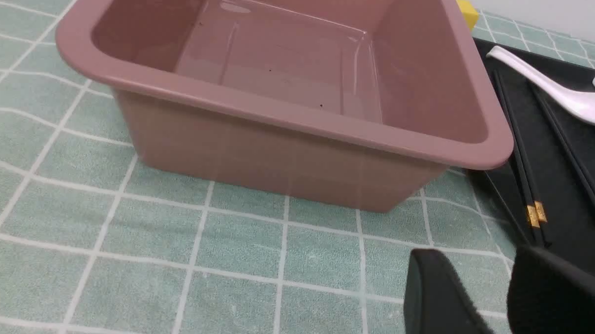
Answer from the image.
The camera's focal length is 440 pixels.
<question>What is the depth value of point (x=556, y=160)? A rough figure will do.</question>
<answer>approx. 384 mm</answer>
<question>How far back from the lens is point (x=416, y=320)? A rough figure will do.</question>
<answer>approx. 96 mm</answer>
<question>please estimate depth for point (x=480, y=277)
A rough figure will do.</question>
<answer>approx. 275 mm</answer>
<question>How far away from the viewer does point (x=541, y=227) sit? A rough figure will do.</question>
<answer>approx. 310 mm</answer>
<question>What is the depth value of point (x=444, y=204)? A rough figure will do.</question>
<answer>approx. 313 mm</answer>
<question>Say how far point (x=530, y=223) is from point (x=541, y=227). A rough figure will do.</question>
<answer>approx. 9 mm</answer>
